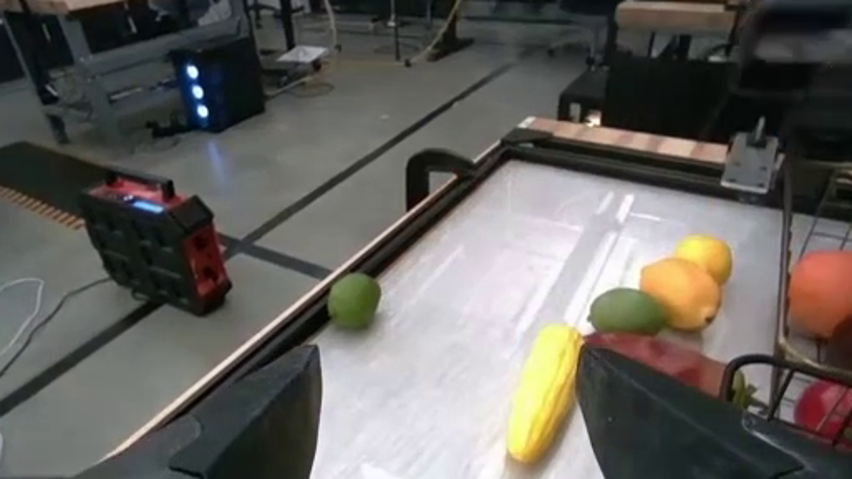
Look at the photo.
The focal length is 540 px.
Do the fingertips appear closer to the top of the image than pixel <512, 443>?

yes

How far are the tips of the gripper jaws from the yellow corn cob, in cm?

29.9 cm

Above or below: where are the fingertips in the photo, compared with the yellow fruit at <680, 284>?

below

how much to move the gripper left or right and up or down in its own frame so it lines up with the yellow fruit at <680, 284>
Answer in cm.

right 22.5 cm / down 10.3 cm

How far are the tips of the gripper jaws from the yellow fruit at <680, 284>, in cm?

41.0 cm

